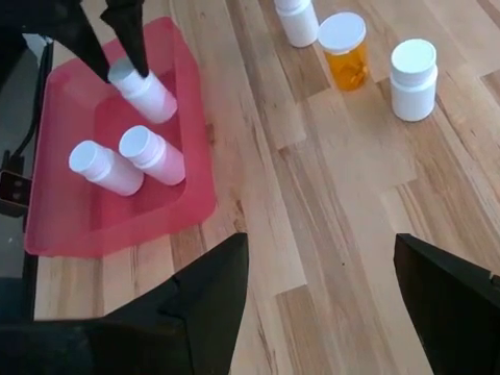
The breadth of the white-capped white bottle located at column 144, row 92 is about 4 cm.
